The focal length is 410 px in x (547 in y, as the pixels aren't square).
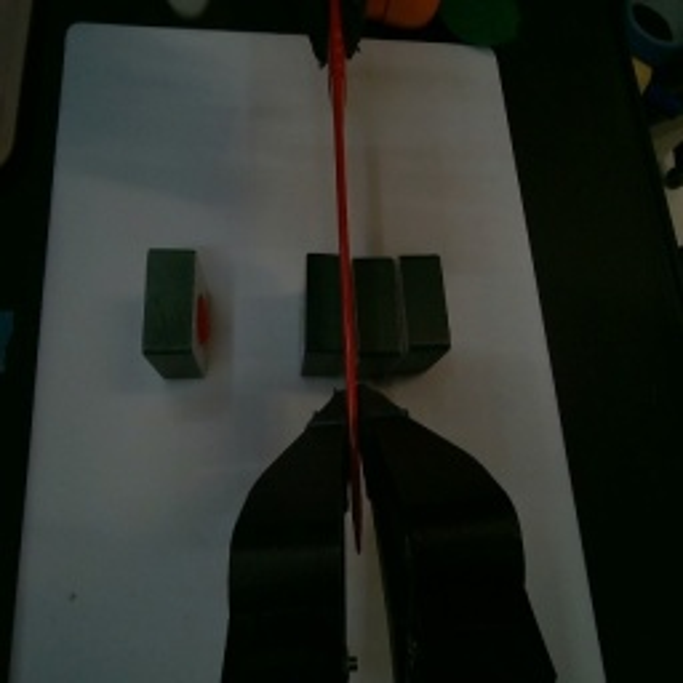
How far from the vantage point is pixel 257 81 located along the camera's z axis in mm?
249

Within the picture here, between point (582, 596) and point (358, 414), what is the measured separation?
15.2 cm

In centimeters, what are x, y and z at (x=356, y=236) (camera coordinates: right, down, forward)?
(0.7, -4.5, 23.0)

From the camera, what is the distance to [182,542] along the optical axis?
0.183 meters

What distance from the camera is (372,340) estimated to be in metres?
0.174

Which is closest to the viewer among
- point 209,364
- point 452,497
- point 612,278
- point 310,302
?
point 452,497

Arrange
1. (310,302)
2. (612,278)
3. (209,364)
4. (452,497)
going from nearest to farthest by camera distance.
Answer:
(452,497) → (310,302) → (209,364) → (612,278)

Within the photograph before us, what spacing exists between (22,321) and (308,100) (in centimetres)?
17.8

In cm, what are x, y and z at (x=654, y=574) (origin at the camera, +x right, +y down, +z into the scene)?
(15.2, 8.5, 19.8)

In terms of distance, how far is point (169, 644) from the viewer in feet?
0.567

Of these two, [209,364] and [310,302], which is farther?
[209,364]

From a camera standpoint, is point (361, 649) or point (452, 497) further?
point (361, 649)

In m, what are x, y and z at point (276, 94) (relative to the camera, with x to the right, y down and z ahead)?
(-0.041, -0.113, 0.248)

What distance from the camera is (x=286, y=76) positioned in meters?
0.252

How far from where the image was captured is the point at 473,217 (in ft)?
0.789

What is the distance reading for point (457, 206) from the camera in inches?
9.50

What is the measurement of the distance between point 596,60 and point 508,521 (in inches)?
12.04

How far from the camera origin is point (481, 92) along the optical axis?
265 mm

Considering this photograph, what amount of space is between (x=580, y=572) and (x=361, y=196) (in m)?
0.184

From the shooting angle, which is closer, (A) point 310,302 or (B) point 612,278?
(A) point 310,302

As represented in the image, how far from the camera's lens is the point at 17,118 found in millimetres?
225

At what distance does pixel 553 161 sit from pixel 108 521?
0.944ft

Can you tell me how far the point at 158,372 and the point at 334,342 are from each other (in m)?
0.082
